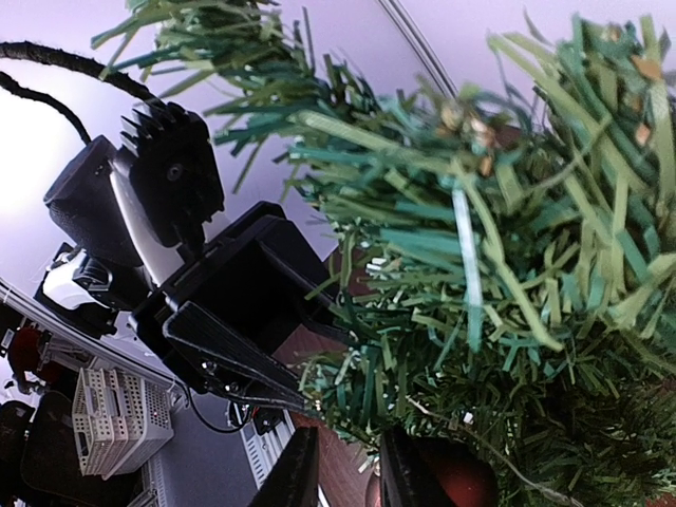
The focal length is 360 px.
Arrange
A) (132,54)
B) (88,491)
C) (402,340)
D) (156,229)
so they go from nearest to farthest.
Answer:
(402,340), (156,229), (132,54), (88,491)

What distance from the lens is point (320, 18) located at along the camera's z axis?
61.8cm

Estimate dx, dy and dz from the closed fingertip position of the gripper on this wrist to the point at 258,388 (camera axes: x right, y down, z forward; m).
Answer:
(-0.041, 0.010, 0.065)

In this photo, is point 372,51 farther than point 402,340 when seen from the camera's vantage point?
Yes

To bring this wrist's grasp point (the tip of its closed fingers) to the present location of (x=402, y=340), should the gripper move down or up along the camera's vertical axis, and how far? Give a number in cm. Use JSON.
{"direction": "up", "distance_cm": 3.2}

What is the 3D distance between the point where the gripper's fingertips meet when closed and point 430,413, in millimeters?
34

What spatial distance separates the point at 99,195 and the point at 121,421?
2.559 ft

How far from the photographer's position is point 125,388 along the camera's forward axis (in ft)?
2.481

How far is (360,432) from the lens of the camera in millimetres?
90

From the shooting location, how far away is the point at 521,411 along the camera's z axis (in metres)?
0.105

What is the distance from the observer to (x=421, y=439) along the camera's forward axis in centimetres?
10.9

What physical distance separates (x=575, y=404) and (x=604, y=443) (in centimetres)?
2.1

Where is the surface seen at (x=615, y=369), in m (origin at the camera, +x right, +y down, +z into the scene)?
(0.094, 0.041, 0.094)

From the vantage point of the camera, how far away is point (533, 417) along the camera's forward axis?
11.2 cm

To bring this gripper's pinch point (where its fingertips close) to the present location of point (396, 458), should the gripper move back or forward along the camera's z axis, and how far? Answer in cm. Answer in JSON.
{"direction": "back", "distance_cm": 1.9}

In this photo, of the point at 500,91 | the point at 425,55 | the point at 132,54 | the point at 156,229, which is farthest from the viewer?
the point at 425,55

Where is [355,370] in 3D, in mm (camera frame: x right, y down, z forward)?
(3, 30, 86)

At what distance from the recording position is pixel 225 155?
65.4cm

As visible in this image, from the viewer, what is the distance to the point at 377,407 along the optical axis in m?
0.084

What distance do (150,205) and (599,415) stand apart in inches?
7.56

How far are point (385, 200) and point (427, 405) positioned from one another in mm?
90

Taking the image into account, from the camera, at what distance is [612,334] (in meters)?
0.092

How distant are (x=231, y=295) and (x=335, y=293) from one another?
5.2 centimetres

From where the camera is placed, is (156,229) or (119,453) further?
(119,453)

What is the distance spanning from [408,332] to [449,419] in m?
0.047

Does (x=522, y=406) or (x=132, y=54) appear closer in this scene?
(x=522, y=406)

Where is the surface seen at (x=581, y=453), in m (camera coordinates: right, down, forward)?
(0.086, 0.073, 0.095)
